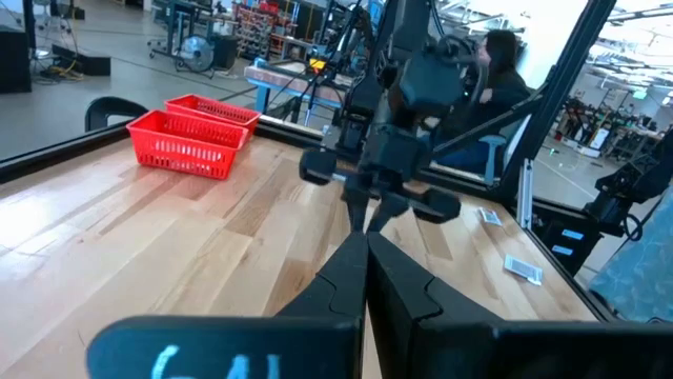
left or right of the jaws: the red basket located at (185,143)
left
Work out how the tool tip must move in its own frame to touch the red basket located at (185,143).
left: 23.0 centimeters, down: 4.4 centimeters, forward: 38.1 centimeters
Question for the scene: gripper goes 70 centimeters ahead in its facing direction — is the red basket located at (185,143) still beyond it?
no
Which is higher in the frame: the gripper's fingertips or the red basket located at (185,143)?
the red basket located at (185,143)
